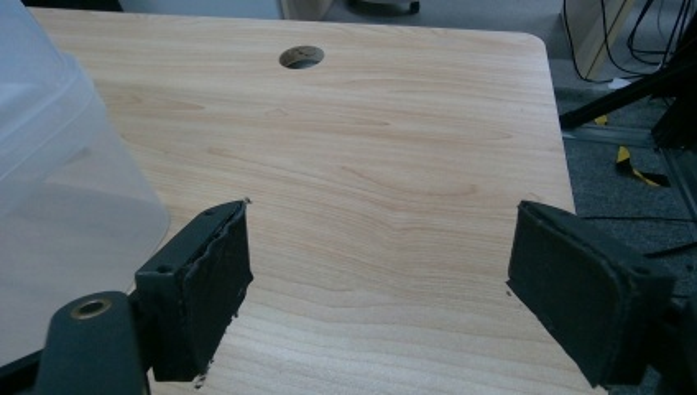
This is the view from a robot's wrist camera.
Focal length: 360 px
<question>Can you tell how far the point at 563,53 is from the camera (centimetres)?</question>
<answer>The camera is 141.9 centimetres from the point at 563,53.</answer>
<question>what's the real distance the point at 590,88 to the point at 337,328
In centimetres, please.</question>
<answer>That's roughly 145.7 centimetres.</answer>
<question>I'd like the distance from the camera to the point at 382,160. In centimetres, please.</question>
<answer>About 27.5 centimetres from the camera.</answer>
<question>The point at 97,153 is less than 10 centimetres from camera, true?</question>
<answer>no</answer>
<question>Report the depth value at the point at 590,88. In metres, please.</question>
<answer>I'd say 1.265 metres.</answer>
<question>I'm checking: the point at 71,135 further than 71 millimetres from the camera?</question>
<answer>yes</answer>
